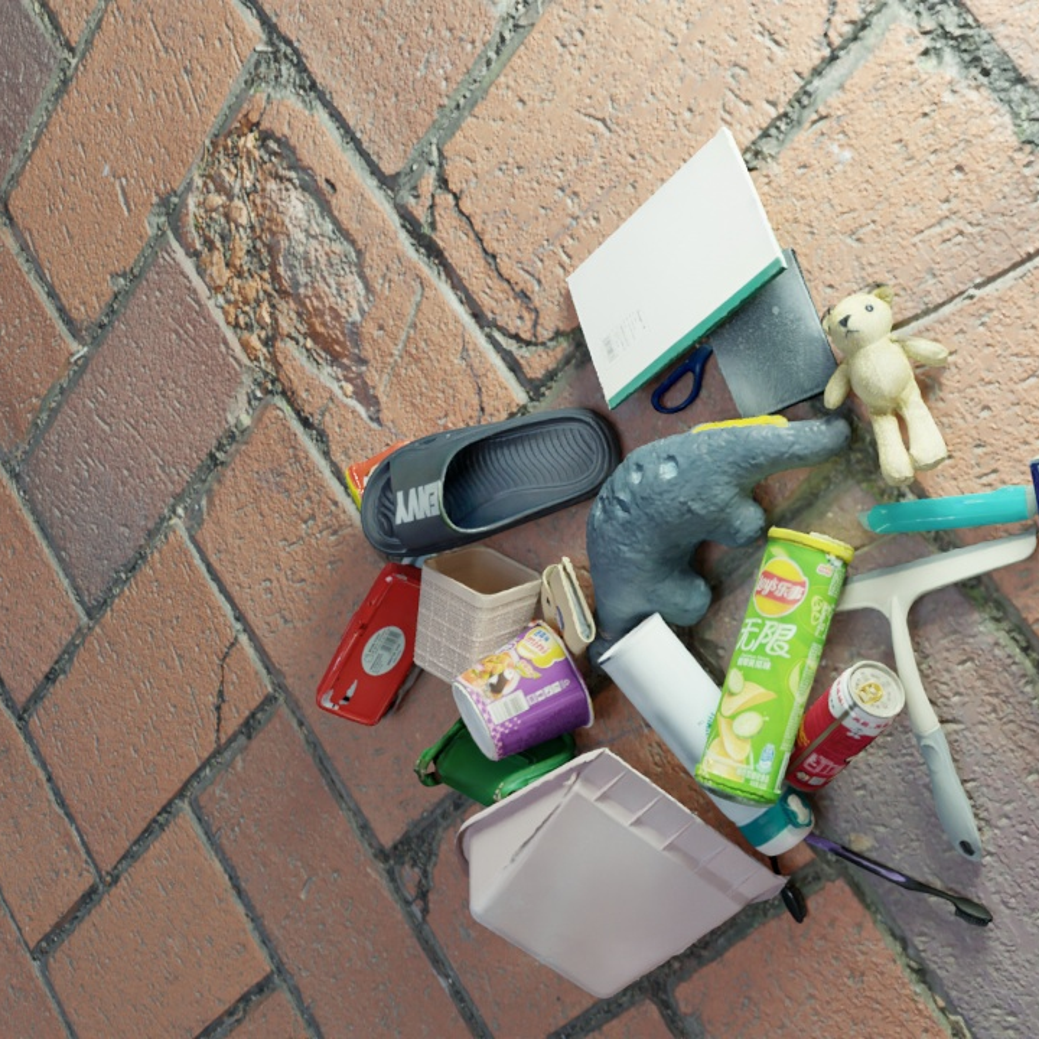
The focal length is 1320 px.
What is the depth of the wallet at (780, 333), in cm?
108.9
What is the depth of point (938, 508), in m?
1.024
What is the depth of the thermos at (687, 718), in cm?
112.2
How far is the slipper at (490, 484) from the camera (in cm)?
121.3
